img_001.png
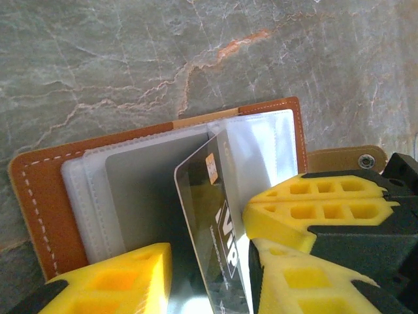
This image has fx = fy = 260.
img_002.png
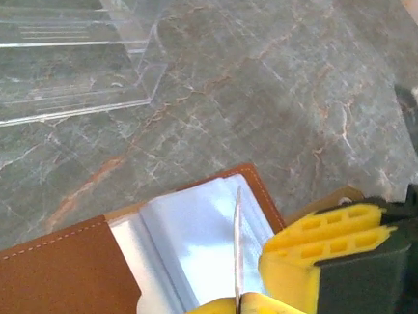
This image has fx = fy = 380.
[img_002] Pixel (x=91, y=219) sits 7.1 inches from the camera.
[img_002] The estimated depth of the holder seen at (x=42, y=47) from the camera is 8.3 inches.
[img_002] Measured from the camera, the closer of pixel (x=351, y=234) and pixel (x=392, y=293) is pixel (x=392, y=293).
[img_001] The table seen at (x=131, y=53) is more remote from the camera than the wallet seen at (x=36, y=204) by 0.9 inches.
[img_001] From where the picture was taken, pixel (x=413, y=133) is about 17.0 inches away.
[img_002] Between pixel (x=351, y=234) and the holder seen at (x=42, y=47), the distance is 7.3 inches.
